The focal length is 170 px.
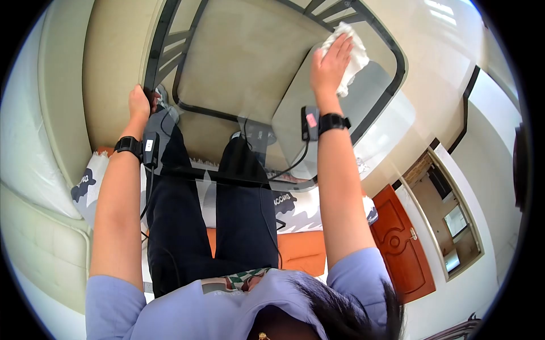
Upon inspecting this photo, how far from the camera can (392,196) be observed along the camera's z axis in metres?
1.917

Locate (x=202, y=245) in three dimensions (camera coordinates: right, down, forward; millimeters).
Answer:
(-174, 231, 461)

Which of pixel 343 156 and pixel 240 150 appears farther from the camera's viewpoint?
pixel 240 150

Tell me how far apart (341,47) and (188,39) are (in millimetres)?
571

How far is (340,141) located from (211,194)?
702mm

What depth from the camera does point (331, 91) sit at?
0.330 m

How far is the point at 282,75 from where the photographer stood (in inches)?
30.26

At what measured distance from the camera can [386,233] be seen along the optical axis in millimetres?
2069

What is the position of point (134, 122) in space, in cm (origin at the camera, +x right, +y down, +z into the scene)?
(-25.0, -8.9, 27.0)

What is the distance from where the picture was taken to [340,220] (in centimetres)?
24.7

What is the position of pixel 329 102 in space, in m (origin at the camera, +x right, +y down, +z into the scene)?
(0.141, -0.134, 0.321)

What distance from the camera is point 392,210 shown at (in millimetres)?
1886

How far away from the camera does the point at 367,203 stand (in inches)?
57.56

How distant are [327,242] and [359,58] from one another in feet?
1.385

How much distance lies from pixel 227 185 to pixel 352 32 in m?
0.630

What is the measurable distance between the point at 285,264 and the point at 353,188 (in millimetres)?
1380

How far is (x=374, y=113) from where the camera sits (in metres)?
0.492

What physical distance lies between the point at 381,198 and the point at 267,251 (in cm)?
226.3

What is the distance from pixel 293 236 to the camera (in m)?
1.362
